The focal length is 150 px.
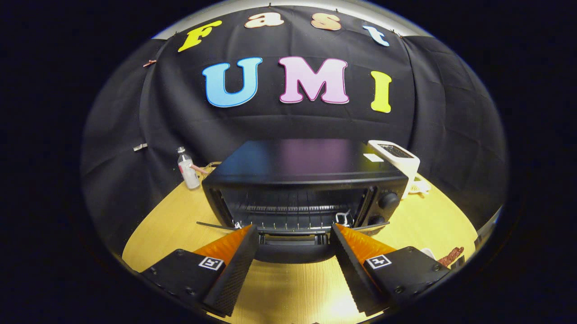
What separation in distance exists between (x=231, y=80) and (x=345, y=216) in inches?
31.46

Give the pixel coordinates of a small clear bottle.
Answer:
(188, 170)

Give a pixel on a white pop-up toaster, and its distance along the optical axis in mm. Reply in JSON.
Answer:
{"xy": [399, 159], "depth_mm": 329}

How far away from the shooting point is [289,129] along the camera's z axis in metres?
0.720

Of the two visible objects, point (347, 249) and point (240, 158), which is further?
point (240, 158)

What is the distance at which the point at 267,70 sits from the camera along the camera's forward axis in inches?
22.54

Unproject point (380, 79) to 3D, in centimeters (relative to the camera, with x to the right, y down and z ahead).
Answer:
(52.7, -60.8, 61.1)

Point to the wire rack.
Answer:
(289, 209)

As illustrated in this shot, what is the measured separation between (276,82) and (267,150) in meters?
0.537

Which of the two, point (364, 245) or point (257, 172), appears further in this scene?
point (257, 172)

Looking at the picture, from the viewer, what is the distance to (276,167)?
23.1 centimetres

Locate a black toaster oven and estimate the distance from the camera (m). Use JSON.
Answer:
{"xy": [306, 164], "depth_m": 0.240}

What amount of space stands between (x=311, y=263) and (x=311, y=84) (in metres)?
0.812

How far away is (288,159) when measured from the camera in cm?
26.1

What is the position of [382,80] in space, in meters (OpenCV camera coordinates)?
(0.542, -0.609, 0.611)

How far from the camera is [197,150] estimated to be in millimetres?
679

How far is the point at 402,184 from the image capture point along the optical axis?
192mm

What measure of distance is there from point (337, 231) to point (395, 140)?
990mm

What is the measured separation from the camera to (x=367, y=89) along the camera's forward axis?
0.650 metres

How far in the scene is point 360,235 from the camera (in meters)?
0.109

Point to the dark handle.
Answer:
(291, 254)

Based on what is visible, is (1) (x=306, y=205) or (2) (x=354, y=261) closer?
(2) (x=354, y=261)
